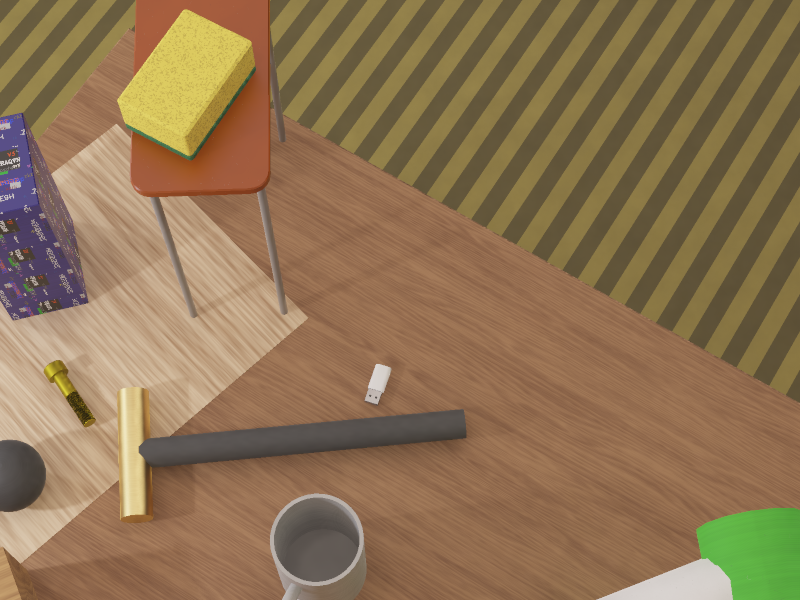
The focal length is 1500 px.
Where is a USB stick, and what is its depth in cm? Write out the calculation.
Location: (377, 384)
Endpoints: (371, 403), (383, 366)
Span in pixels = sqrt((383 - 371)^2 + (403 - 366)^2) = 39 px
True span: about 3.4 cm
Distance = focal length * true span / span in pixels = 1500 * 3.4 / 39 = 130.8 cm
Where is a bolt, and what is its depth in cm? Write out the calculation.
Location: (69, 391)
Endpoints: (50, 363), (91, 424)
Span in pixels = sqrt((91 - 50)^2 + (424 - 363)^2) = 73 px
True span: about 6.4 cm
Distance = focal length * true span / span in pixels = 1500 * 6.4 / 73 = 131.5 cm
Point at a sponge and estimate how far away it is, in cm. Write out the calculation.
Location: (187, 84)
Endpoints: (149, 138), (225, 29)
Span in pixels = sqrt((225 - 149)^2 + (138 - 29)^2) = 133 px
True span: about 9.4 cm
Distance = focal length * true span / span in pixels = 1500 * 9.4 / 133 = 106.0 cm
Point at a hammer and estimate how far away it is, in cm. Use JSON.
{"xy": [253, 443], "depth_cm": 124.1}
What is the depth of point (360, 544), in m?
1.13
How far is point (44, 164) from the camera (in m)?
1.23
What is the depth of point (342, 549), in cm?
122.9
